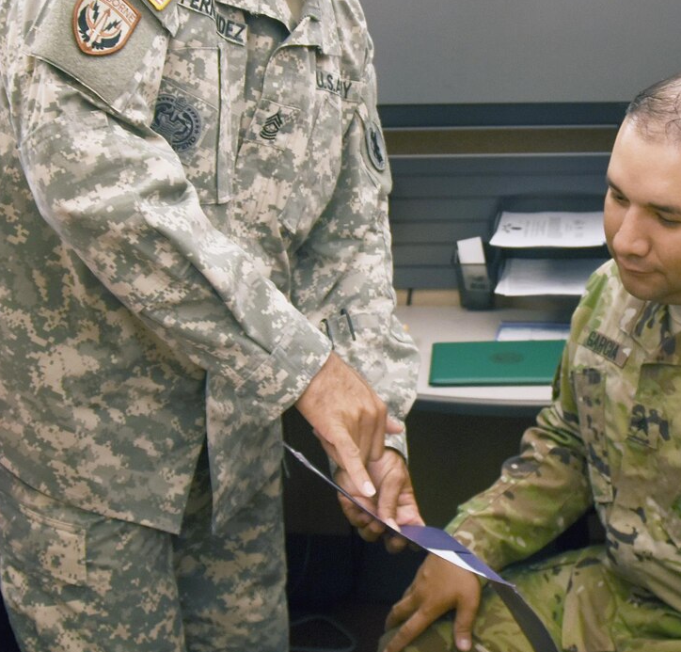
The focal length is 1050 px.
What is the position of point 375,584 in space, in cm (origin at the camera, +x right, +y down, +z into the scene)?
(8, 57, 238)

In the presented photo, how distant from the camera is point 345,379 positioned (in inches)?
39.4

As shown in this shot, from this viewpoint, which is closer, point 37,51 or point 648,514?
point 37,51

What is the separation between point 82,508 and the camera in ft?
3.67

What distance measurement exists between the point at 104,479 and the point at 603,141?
1249mm

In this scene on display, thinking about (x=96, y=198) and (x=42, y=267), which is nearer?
(x=96, y=198)

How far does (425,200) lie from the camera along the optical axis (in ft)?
6.76

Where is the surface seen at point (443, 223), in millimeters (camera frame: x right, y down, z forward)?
(204, -203, 2066)

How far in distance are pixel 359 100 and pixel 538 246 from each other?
682 millimetres

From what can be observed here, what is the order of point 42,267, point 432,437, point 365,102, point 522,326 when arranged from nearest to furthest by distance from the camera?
point 42,267, point 365,102, point 522,326, point 432,437

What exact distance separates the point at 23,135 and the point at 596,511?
0.86 meters

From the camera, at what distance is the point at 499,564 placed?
1.33 meters

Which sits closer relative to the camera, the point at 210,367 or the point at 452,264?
the point at 210,367

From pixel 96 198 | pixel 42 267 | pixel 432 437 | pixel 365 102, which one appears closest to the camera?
pixel 96 198

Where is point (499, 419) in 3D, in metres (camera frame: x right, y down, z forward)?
(0.35, 0.20, 2.30)

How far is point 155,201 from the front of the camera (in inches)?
35.6

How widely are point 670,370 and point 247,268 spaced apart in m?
0.53

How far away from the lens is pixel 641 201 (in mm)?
1119

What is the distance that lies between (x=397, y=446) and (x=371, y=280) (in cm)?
22

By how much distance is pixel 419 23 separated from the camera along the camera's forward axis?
176 centimetres

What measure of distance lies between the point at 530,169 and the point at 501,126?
10 centimetres

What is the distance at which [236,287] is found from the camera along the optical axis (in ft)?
3.06

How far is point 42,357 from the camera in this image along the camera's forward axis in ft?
3.58
